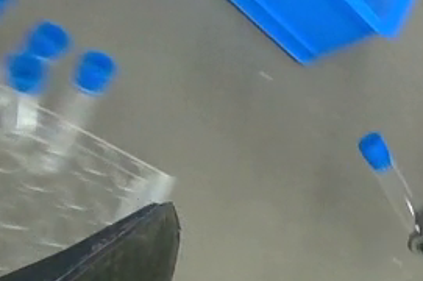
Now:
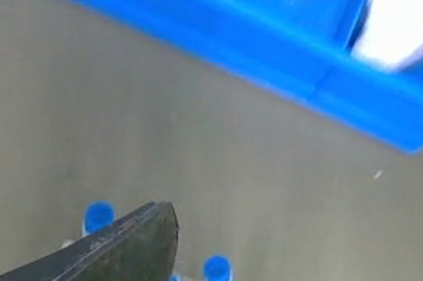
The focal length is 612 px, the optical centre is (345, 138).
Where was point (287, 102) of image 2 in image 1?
out of view
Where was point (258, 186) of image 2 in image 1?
[141, 48]
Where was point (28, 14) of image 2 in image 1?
out of view
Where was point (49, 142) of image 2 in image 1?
out of view
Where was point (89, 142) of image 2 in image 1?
out of view
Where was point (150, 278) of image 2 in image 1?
on the gripper
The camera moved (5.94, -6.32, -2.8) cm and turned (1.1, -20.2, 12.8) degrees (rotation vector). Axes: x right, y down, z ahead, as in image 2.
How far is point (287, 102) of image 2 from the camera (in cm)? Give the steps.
Same point in image 1: out of view, so can't triangulate
Depth: about 42.3 cm
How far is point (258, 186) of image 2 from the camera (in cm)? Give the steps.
Same point in image 1: (141, 48)
Lens distortion: small
With the camera's turn undone = (141, 48) rotated by (-1.1, 20.2, -12.8) degrees = (350, 86)
Disparity in y = 86 - 186 = -100 px
Pixels from centre = 86 - 138 = -52 px
Depth = (focal length * move down - pixels from centre * move ahead) / disparity = (612 * (-6.32) - (-52) * (-2.8)) / (-100) = (-3867.84 - 145.6) / (-100) = -4013.44 / (-100) = 40.1 cm
